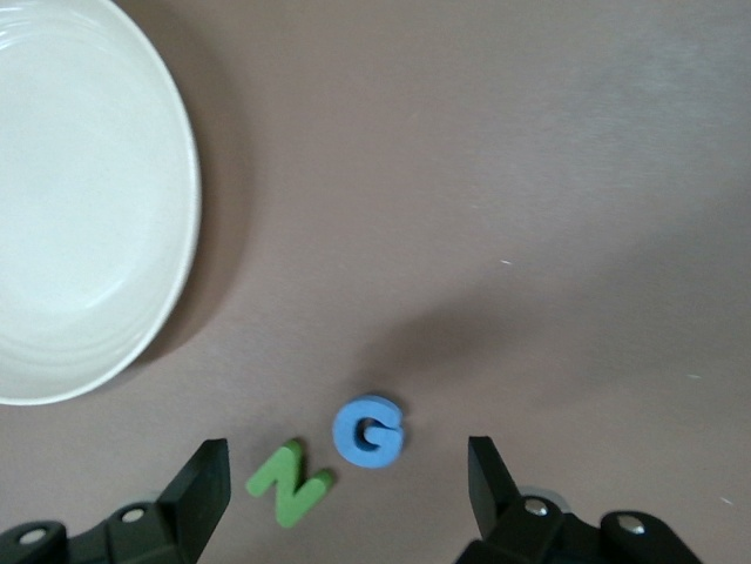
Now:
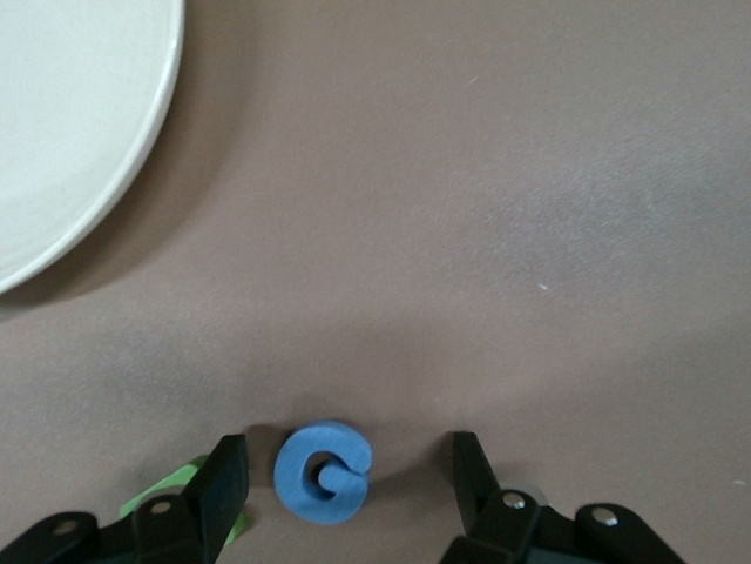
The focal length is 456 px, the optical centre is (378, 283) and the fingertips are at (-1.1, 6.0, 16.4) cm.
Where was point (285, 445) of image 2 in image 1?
[337, 418]
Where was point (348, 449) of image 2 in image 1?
[383, 414]
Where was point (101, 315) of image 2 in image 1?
[196, 357]
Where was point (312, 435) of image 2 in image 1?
[355, 408]
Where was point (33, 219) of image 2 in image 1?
[134, 303]
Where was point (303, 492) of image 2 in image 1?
[357, 449]
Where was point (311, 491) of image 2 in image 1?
[363, 447]
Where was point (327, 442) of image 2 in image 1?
[367, 411]
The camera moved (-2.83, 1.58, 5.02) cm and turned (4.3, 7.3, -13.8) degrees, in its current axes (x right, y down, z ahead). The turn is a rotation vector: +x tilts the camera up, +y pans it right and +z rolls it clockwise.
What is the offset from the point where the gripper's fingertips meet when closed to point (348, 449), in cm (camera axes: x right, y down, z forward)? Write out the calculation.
In image 1: (383, 414)
Lens distortion: small
With the camera's turn undone = (383, 414) rotated by (-4.3, -7.3, 13.8) degrees = (288, 444)
Parallax in x = 288 - 348 = -60 px
Pixels from centre = 288 - 378 = -90 px
Depth = (focal length × move right - pixels from centre × move ahead) / parallax = (456 × (-2.83) - (-90) × 5.02) / (-60) = (-1290.48 - (-451.8)) / (-60) = -838.68 / (-60) = 14.0 cm
Right of the camera = (x - centre x) × depth / focal length = (348 - 378) × 14.0 / 456 = -0.9 cm
Down from the camera = (y - centre y) × depth / focal length = (449 - 283) × 14.0 / 456 = 5.1 cm
Offset = (right, down, depth) - fingertips = (-0.9, 5.1, 14.0) - (-1.1, 6.0, 16.4) = (0.2, -0.9, -2.4) cm
Between the fingers? maybe
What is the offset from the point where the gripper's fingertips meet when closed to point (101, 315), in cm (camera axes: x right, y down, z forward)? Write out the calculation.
In image 1: (196, 357)
Lens distortion: small
With the camera's turn undone = (196, 357) rotated by (-4.3, -7.3, 13.8) degrees = (104, 342)
Parallax in y = 342 - 315 = 27 px
Pixels from centre = 342 - 283 = 59 px
Depth = (focal length × move down - pixels from centre × move ahead) / parallax = (456 × 1.58 - 59 × 5.02) / 27 = (720.48 - 296.18) / 27 = 424.3 / 27 = 15.7 cm
Right of the camera = (x - centre x) × depth / focal length = (101 - 378) × 15.7 / 456 = -9.5 cm
Down from the camera = (y - centre y) × depth / focal length = (315 - 283) × 15.7 / 456 = 1.1 cm
Offset = (right, down, depth) - fingertips = (-9.5, 1.1, 15.7) - (-1.1, 6.0, 16.4) = (-8.4, -4.9, -0.7) cm
Between the fingers? no
